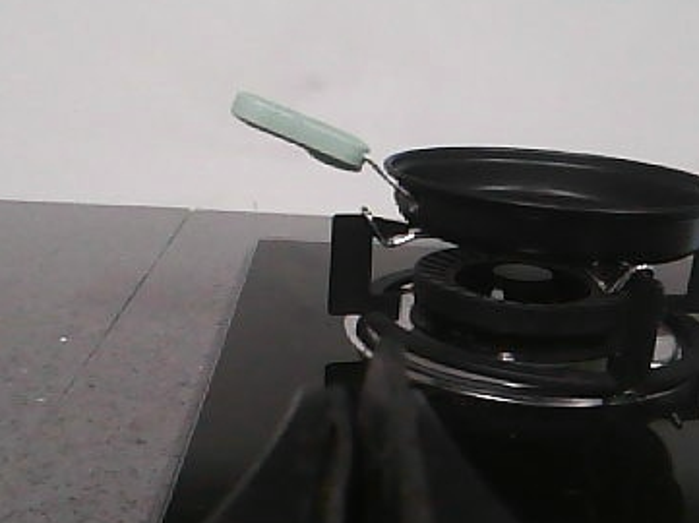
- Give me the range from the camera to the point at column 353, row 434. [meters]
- Close to 0.115 meters.
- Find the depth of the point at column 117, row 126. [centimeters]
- Its depth is about 72.9 centimeters.
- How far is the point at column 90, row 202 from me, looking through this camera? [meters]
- 0.747 meters, roughly.
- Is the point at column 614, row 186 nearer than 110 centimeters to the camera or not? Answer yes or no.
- yes
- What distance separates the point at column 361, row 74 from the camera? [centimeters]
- 71.8 centimeters or so.
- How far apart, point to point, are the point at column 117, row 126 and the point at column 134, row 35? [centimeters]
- I get 7.1 centimeters.
